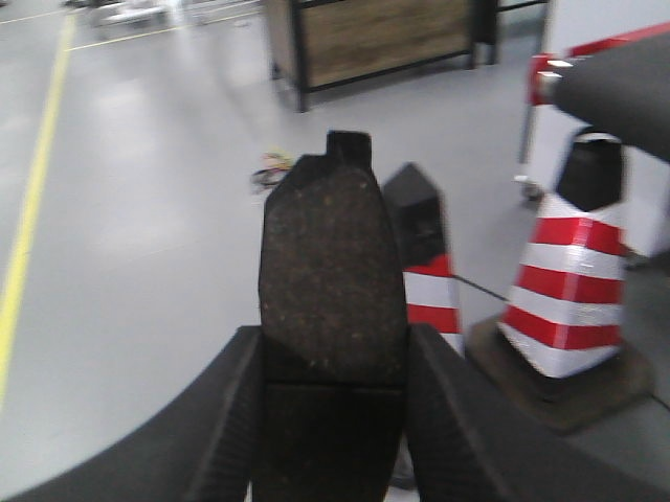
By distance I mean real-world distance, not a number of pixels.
straight-line distance the point at 86,119 to the point at 64,161 = 0.55 meters
distance camera to the point at 460,218 = 1.92 meters
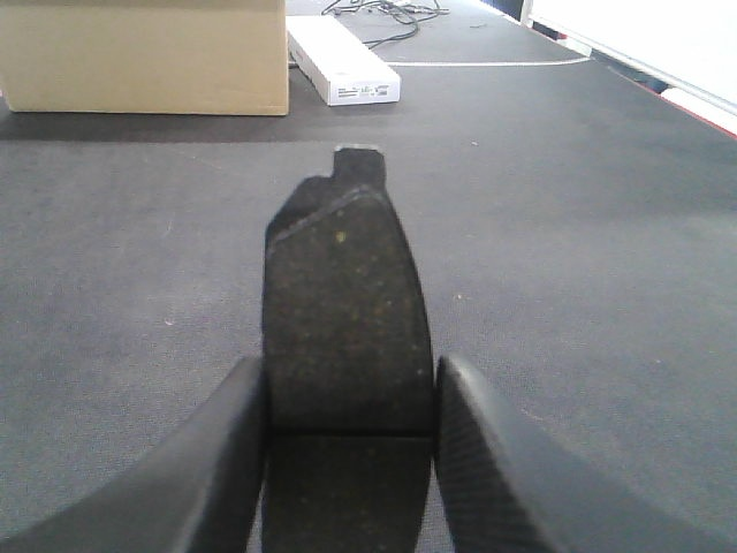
straight-line distance the point at 179,171 to the point at 667,338 = 0.61 meters
distance camera to the point at 443,445 = 0.11 meters
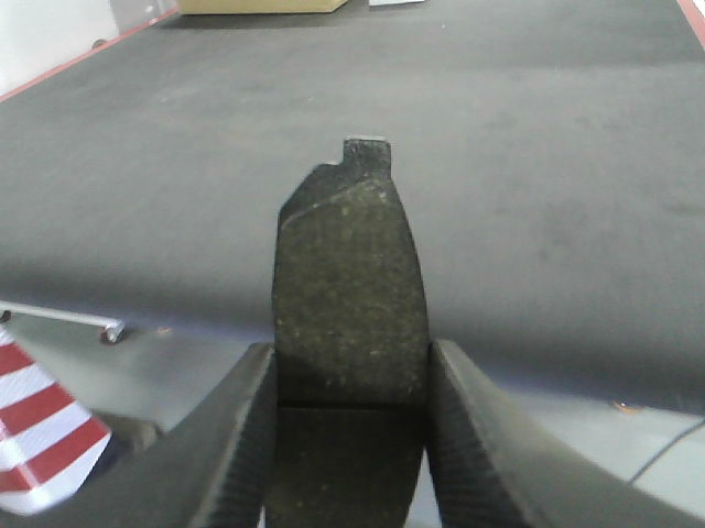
straight-line distance the point at 448,486 to the point at 252,499 = 0.03 meters
distance camera to the point at 275,278 = 0.13 meters
